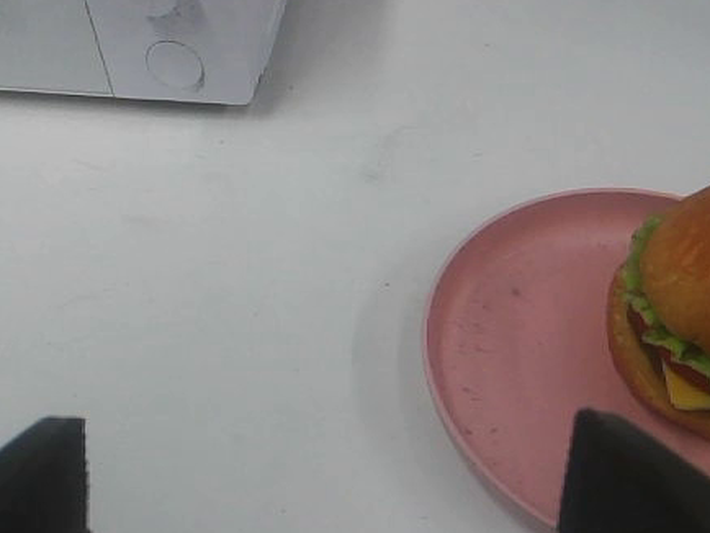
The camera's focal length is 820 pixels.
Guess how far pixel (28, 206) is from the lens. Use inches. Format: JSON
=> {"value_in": 19.2}
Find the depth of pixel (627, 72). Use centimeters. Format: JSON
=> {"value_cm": 56.0}
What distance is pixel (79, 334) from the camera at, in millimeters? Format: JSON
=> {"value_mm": 429}
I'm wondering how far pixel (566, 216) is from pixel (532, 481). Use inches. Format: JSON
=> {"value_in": 5.9}
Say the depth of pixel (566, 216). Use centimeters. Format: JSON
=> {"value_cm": 44.9}
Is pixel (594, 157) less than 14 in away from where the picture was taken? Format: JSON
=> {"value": false}
